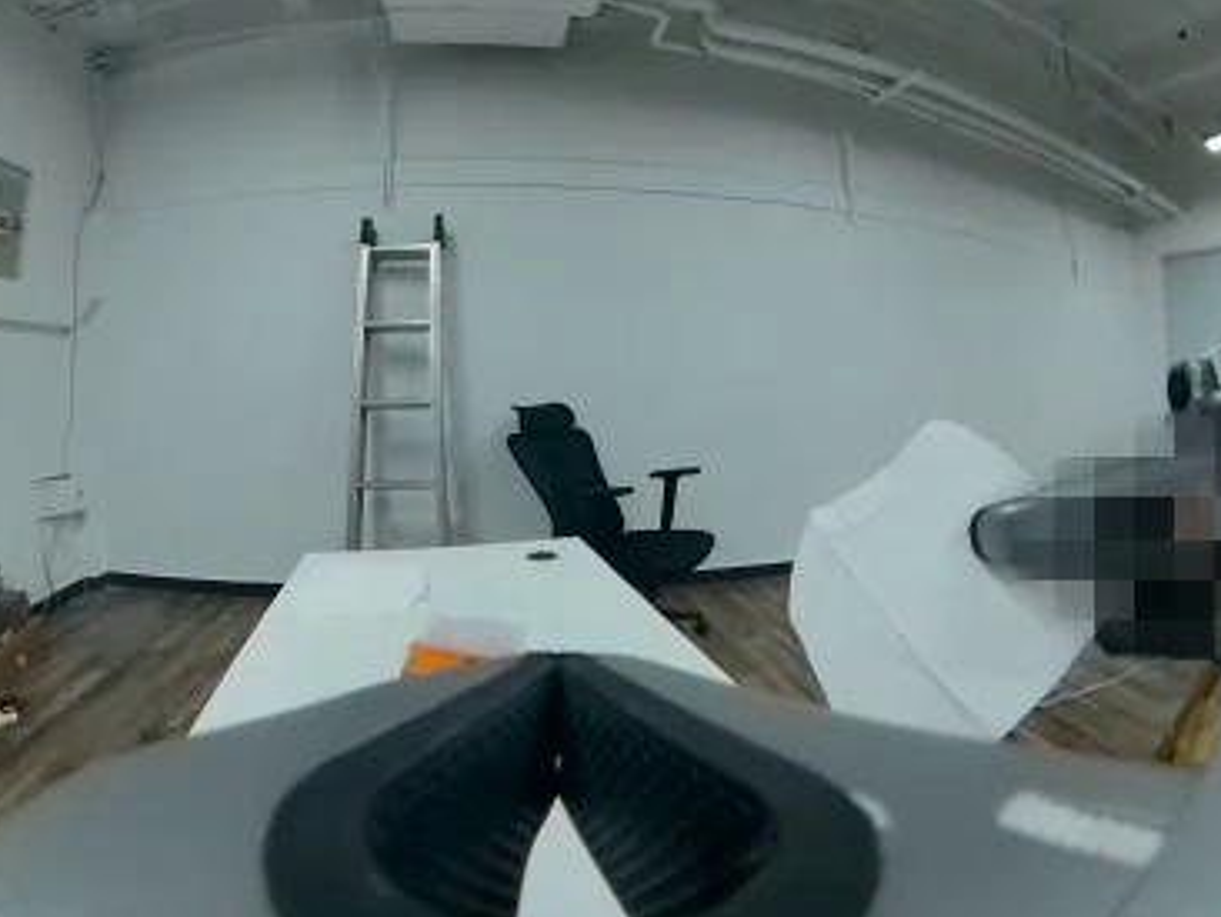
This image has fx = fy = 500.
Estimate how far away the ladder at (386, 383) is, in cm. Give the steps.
True span: about 39.3 cm
Opposite edges: (355, 383), (442, 383)
Span in the image = 442 - 355 = 87 px
Depth = focal length * true span / span in the image = 500 * 39.3 / 87 = 225.9 cm
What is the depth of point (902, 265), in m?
2.389
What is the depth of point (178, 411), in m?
2.044
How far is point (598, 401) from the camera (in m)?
2.268
